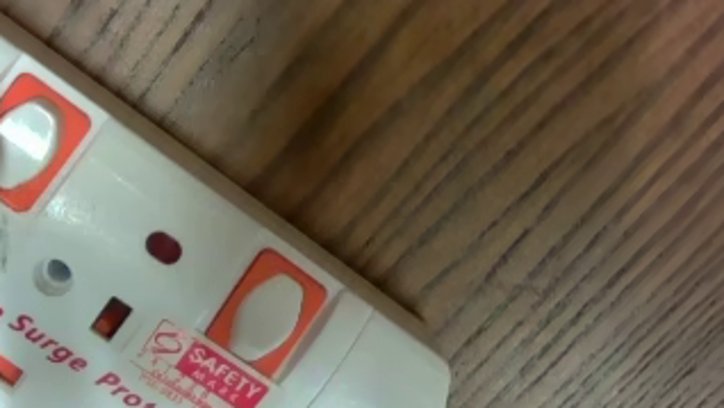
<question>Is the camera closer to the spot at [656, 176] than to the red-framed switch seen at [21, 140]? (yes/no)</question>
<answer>no</answer>
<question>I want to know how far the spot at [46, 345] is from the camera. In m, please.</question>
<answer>~0.132 metres</answer>
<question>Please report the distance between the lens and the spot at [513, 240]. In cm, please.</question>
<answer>~16.5 centimetres</answer>
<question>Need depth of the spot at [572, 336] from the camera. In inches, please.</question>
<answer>~6.7 inches</answer>
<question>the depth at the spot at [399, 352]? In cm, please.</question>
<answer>~14.5 centimetres</answer>
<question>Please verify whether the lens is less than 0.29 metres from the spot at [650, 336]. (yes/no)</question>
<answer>yes</answer>
